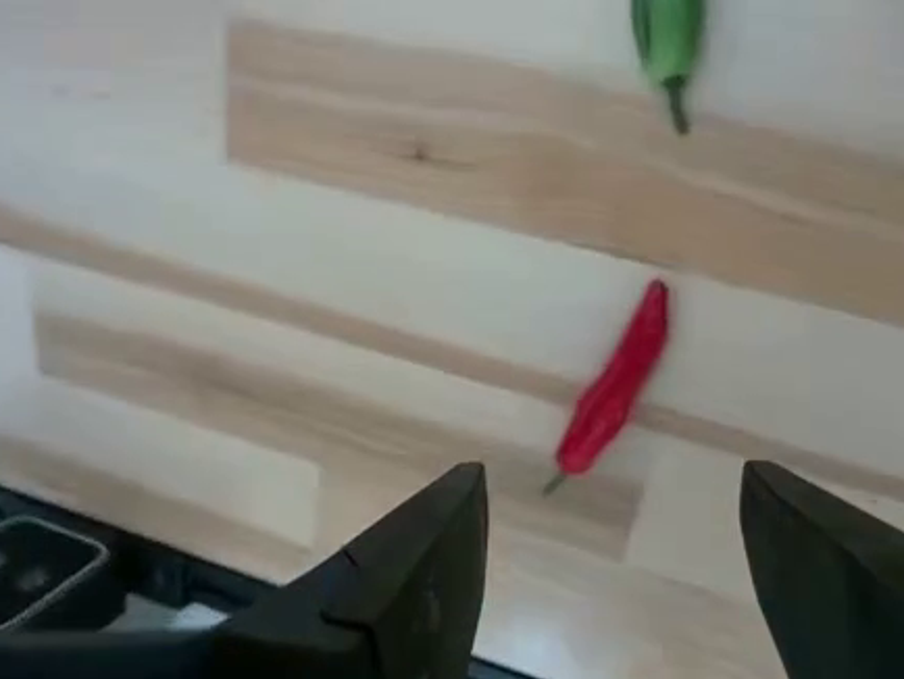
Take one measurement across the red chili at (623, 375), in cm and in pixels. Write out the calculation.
Real span ≈ 5.2 cm
Edge pixels: (564, 473), (668, 302)
Span in pixels = √((668 − 564)² + (473 − 302)²) = 200 px
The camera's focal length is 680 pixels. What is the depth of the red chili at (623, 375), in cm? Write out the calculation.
Distance from the camera = focal length × real span ÷ span in pixels = 680 × 5.2 ÷ 200 = 17.7 cm
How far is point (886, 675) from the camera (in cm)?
6.8
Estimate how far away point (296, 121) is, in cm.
17.9
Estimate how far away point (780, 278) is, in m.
0.162
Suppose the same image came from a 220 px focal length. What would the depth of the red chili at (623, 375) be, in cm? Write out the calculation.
Distance from the camera = focal length × real span ÷ span in pixels = 220 × 5.2 ÷ 200 = 5.7 cm
